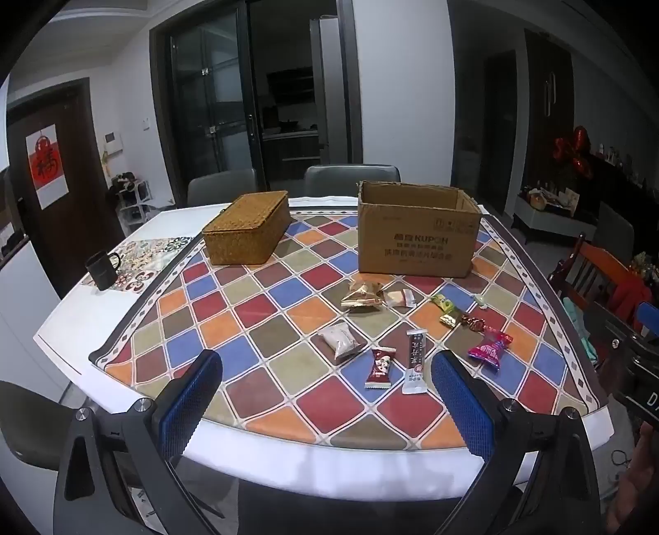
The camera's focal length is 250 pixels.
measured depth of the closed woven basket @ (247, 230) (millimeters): 517
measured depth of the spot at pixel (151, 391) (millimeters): 306
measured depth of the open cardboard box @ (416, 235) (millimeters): 434
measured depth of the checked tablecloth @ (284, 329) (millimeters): 407
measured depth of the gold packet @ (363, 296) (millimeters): 412
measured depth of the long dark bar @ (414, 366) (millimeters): 314
